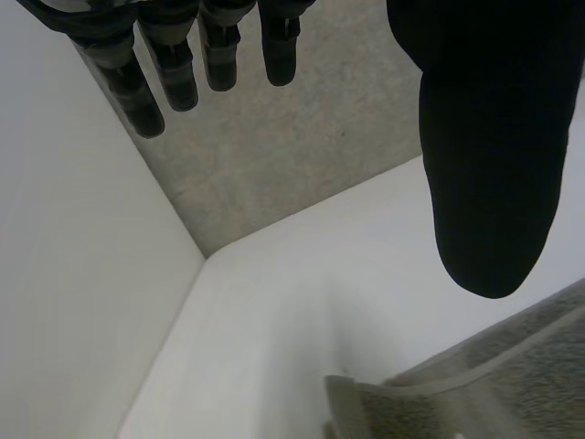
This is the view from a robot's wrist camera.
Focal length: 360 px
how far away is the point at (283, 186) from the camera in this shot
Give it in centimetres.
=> About 70.2 centimetres.
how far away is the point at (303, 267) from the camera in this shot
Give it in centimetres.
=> About 48.3 centimetres.
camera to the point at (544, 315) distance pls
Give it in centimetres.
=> About 24.4 centimetres.
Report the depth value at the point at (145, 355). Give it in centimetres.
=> About 44.5 centimetres.
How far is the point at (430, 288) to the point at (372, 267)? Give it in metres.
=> About 0.085 metres.
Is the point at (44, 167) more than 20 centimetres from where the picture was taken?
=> Yes.
